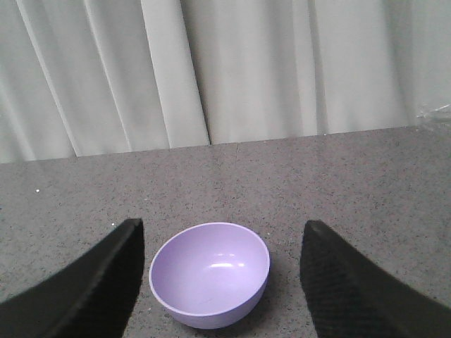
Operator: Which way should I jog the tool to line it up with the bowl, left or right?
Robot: left
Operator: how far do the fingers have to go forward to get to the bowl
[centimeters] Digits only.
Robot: 24.8
